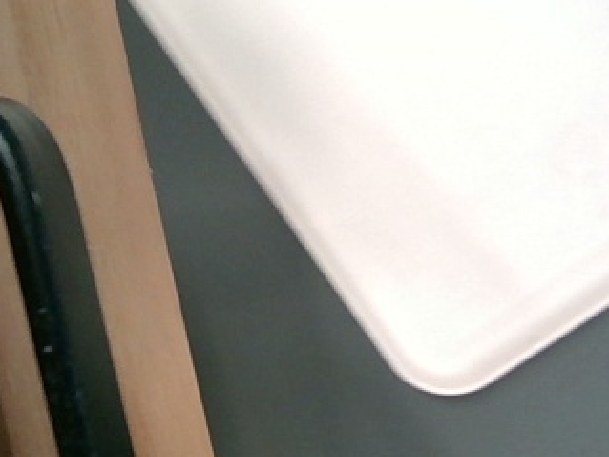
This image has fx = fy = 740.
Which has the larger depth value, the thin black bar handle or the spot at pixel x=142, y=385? The spot at pixel x=142, y=385
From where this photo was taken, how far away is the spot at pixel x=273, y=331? 41.2cm
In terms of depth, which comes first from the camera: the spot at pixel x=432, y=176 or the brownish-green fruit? Not visible
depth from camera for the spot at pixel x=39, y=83 19.7cm
